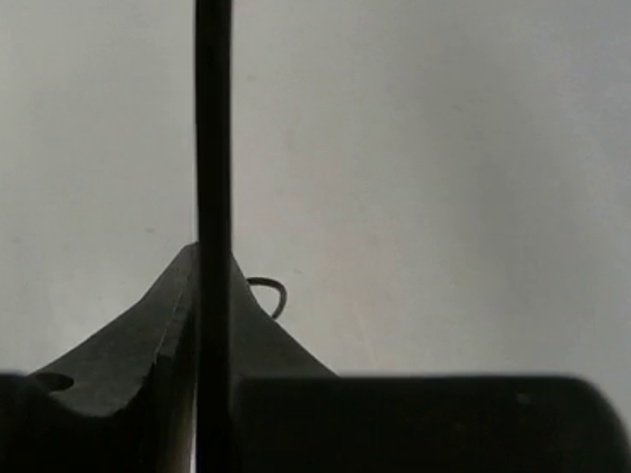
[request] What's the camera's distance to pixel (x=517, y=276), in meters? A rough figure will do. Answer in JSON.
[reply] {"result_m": 0.33}
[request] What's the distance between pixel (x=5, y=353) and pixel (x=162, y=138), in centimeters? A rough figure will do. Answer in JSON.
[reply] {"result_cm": 13}
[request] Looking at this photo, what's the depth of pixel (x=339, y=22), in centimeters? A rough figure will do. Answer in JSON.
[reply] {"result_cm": 33}
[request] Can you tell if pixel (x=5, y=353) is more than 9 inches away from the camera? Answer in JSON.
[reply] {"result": true}
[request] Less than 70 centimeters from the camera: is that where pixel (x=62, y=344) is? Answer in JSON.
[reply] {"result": true}
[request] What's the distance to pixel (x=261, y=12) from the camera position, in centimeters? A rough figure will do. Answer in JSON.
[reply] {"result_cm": 32}
